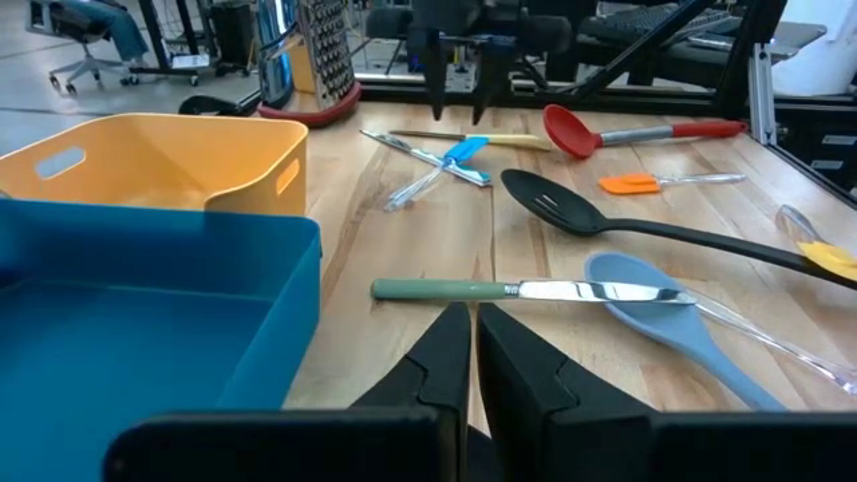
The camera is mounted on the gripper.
Is the shiny blade near <537, 289> right of the gripper or left of it?
[A] right
[B] left
=> A
Is the grey-blue spoon right of the gripper or left of it?
[A] right
[B] left
=> A
Approach-axis distance from fingertips to the grey-blue spoon, please.
[A] 151 mm
[B] 214 mm
[C] 107 mm
=> A
If the gripper moves 310 mm in the direction it points, is it still short of the shiny blade near <537, 289>, or not?
[A] No
[B] Yes
=> A
